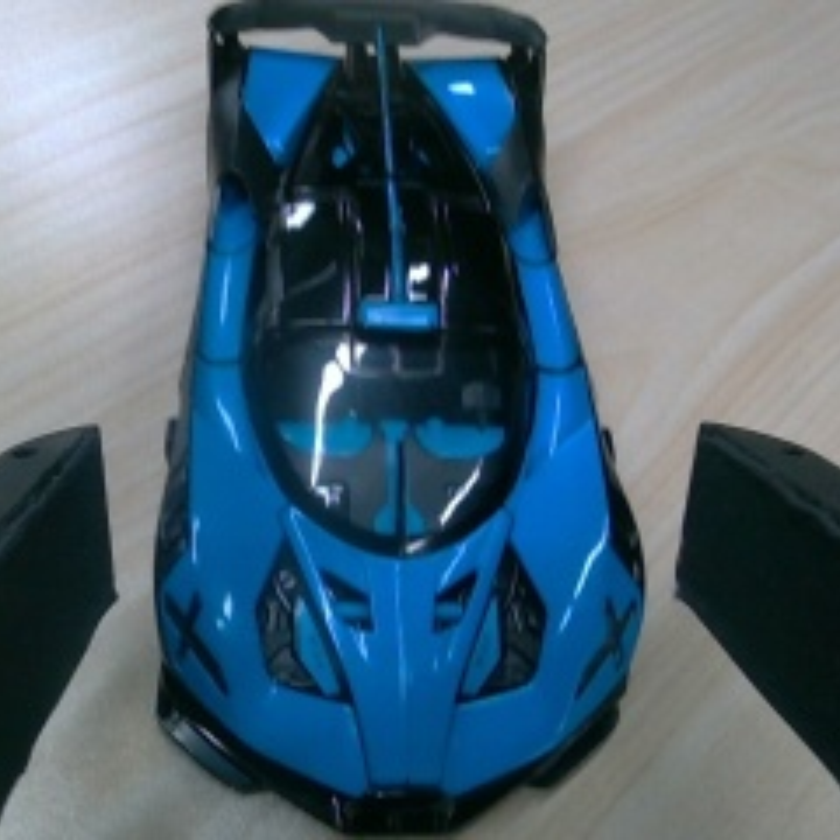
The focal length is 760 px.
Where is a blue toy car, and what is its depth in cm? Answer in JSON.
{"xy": [397, 586], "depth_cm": 10.2}
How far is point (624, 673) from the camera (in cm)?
10.4
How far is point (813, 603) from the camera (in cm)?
7.3
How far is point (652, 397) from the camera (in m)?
0.15
